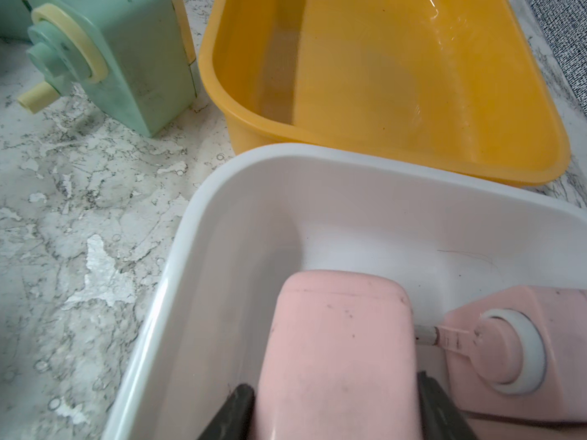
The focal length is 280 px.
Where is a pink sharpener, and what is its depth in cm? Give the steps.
Location: (337, 399)
Edge pixels: (263, 364), (416, 381)
Size in pixels = √((416 - 263)² + (381 - 364)²) = 154 px
Real size ≈ 4.5 cm
Depth = focal length × real size / size in pixels = 280 × 4.5 / 154 = 8.2 cm
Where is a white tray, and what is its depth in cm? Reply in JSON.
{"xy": [298, 207], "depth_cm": 17.5}
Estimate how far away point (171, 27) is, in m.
0.180
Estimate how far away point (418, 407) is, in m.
0.079
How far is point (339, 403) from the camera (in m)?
0.074
